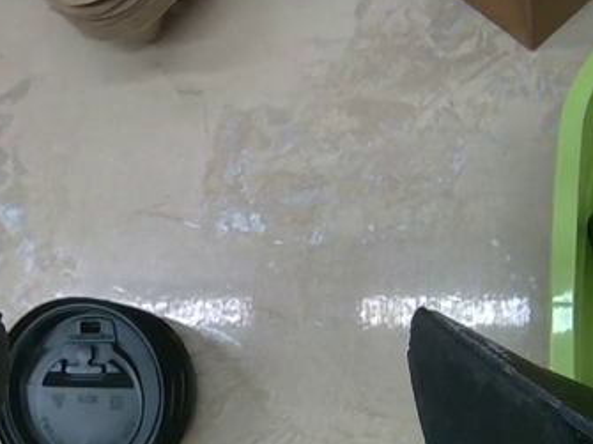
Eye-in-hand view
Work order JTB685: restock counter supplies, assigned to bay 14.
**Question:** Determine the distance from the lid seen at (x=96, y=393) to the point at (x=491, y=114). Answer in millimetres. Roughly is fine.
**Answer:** 247 millimetres

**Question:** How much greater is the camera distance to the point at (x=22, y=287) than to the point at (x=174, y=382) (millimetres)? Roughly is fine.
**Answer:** 92 millimetres

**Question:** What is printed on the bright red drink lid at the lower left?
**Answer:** The lid there is black, not red.

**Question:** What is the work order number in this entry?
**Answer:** The work order number is JTB685.

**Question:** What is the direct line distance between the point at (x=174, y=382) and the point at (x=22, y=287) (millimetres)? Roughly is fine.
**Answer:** 151 millimetres

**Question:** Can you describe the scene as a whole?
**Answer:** The camera looks down on a glossy beige surface with bright reflections across it. Dark round lids sit at the lower left, a bright green container is at the right edge, and brown objects are partly visible along the top. A dark angular shape, possibly part of the gripper, reaches in from the lower right.

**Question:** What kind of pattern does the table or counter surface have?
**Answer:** A beige, marbled stone-like pattern

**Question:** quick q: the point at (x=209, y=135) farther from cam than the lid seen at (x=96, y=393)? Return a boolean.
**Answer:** true

